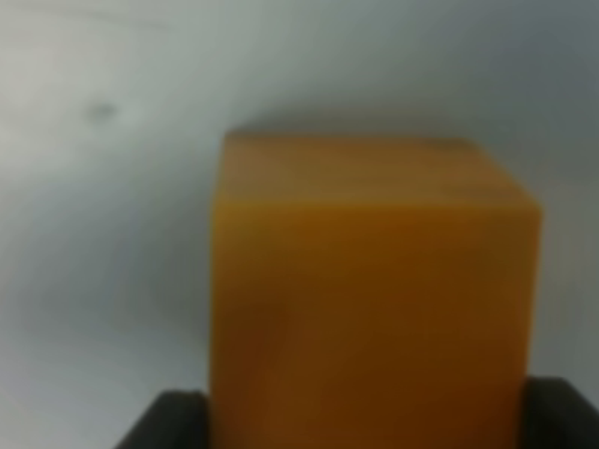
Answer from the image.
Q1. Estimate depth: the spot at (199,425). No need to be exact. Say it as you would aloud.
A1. twelve centimetres

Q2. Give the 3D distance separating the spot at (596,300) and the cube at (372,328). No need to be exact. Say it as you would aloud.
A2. six centimetres

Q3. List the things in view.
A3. Orange block, two black gripper tips, grey surface

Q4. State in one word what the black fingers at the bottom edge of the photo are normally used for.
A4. Gripping

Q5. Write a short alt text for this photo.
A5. Blurry close-up of an orange block

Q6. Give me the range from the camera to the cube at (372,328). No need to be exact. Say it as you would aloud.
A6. eleven centimetres

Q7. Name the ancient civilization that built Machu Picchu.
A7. The Inca

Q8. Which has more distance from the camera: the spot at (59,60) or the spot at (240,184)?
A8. the spot at (59,60)

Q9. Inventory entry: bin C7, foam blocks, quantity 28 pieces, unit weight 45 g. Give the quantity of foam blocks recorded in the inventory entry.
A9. The entry records 28 pieces.

